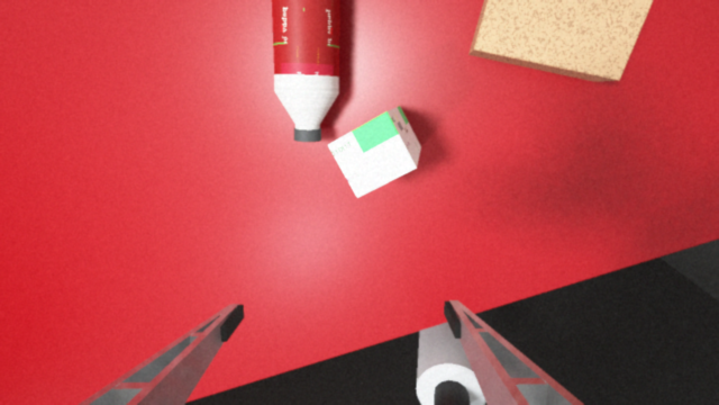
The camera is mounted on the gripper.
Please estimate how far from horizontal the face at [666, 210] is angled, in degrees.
0

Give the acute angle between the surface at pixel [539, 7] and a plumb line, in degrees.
90

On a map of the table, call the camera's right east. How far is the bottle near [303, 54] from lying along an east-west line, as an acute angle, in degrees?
88

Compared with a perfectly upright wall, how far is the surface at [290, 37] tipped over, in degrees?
81

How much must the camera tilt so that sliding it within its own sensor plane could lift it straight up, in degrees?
70

